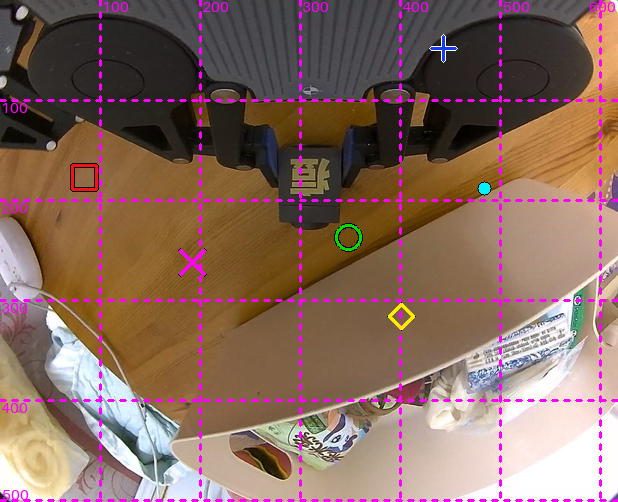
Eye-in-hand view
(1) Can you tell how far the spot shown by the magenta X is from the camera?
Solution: 8.6 inches
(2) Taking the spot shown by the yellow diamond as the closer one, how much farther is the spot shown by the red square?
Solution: 3.4 inches
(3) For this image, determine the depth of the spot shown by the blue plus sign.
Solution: 1.6 inches
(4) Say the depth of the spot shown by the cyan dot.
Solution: 6.8 inches
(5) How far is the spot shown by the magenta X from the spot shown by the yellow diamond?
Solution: 6.6 inches
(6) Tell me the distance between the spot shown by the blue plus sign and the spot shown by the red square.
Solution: 10.7 inches
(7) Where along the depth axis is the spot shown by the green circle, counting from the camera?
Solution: 7.6 inches
